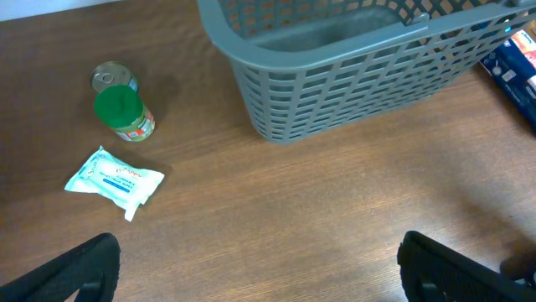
sideways offset of the container at (121, 110) from fingertips	Left 23 cm.
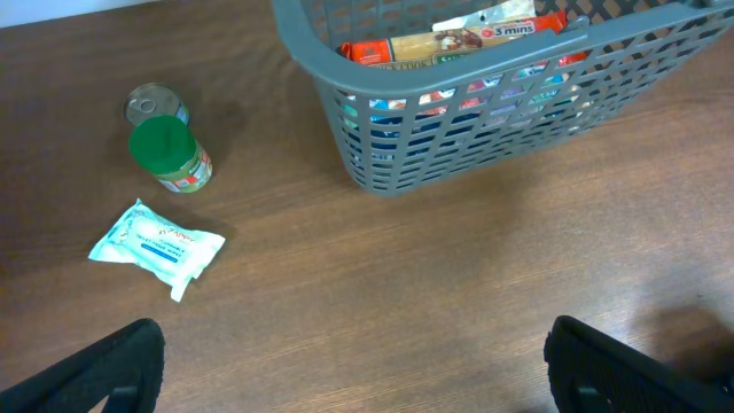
sideways offset of the green lid at (162, 139) from fingertips	Left 23 cm.
